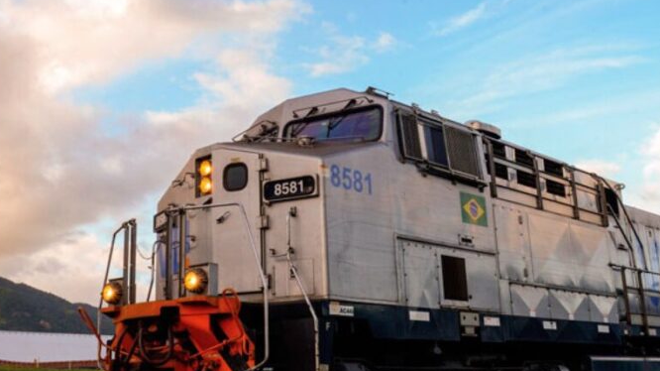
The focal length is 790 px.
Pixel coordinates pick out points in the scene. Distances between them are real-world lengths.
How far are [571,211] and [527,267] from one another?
76.5 inches

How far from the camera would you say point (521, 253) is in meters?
9.91

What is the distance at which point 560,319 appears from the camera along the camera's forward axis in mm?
10335

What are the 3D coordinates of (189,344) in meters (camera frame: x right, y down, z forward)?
(-1.20, 1.36, 6.72)

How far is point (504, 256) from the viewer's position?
9.59 metres

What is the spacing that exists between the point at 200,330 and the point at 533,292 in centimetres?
482

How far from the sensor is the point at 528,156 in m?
10.7

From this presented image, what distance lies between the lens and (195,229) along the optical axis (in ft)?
25.4

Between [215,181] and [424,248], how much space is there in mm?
2315

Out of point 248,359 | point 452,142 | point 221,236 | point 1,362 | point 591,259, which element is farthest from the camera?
point 1,362

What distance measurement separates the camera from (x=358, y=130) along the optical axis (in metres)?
8.38

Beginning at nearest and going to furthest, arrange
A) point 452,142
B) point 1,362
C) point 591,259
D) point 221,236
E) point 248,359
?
point 248,359 < point 221,236 < point 452,142 < point 591,259 < point 1,362

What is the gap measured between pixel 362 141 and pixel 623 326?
5837mm

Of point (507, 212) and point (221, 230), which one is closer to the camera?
point (221, 230)

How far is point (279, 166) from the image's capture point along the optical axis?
296 inches

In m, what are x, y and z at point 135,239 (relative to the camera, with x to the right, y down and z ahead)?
(-1.92, 0.54, 7.65)

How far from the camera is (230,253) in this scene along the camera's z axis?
7554 mm

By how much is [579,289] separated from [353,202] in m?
4.69

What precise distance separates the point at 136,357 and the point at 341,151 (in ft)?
8.88

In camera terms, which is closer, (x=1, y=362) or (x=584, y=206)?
(x=584, y=206)

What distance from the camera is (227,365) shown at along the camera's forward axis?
21.2 feet

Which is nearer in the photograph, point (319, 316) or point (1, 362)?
point (319, 316)

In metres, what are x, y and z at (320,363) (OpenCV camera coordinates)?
(-0.09, 1.50, 6.80)
